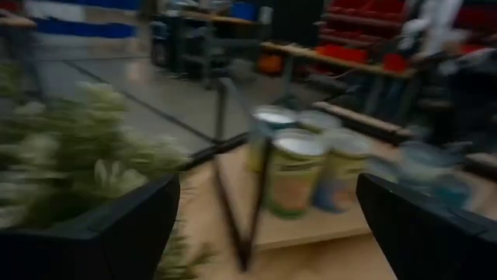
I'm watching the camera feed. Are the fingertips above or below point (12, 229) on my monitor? above
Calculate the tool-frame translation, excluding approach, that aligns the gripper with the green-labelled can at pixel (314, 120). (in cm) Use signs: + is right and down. (9.0, 4.7)
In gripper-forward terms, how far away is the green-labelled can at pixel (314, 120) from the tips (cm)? 28.5
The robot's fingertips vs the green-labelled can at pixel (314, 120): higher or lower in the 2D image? lower
